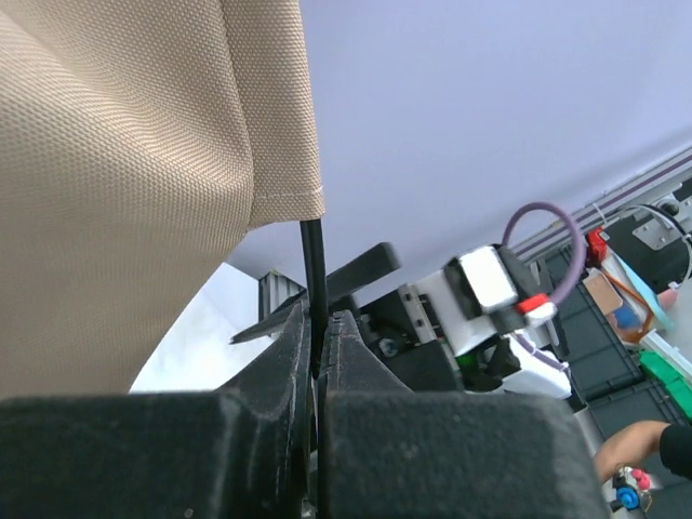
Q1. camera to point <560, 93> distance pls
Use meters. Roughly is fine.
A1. 0.58

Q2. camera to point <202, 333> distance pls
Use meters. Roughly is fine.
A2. 0.45

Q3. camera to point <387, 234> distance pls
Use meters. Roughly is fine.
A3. 0.74

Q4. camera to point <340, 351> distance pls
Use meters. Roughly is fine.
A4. 0.10

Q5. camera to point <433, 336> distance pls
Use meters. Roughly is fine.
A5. 0.30

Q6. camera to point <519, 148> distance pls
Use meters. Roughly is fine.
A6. 0.64

